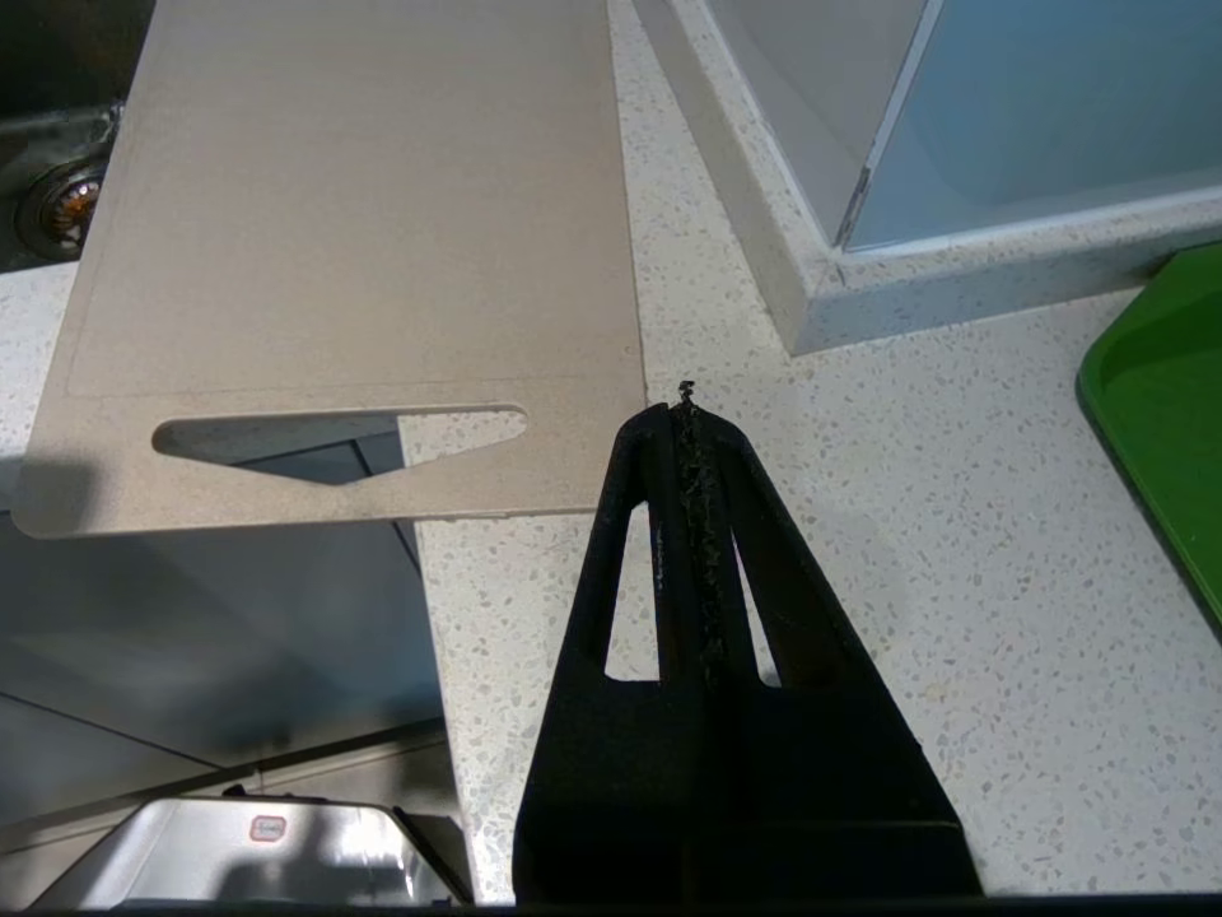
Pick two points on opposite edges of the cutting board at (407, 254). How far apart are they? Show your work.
Real size ≈ 25.5 cm
Edges: (79, 270), (631, 244)
Size in pixels = √((631 - 79)² + (270 - 244)²) = 553 px
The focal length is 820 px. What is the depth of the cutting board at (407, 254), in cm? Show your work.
Depth = focal length × real size / size in pixels = 820 × 25.5 / 553 = 37.8 cm
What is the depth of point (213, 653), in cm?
64.7
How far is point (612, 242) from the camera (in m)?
0.389
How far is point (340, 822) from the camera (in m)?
0.844
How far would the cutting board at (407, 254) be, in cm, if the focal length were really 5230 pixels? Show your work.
Depth = focal length × real size / size in pixels = 5230 × 25.5 / 553 = 241.2 cm
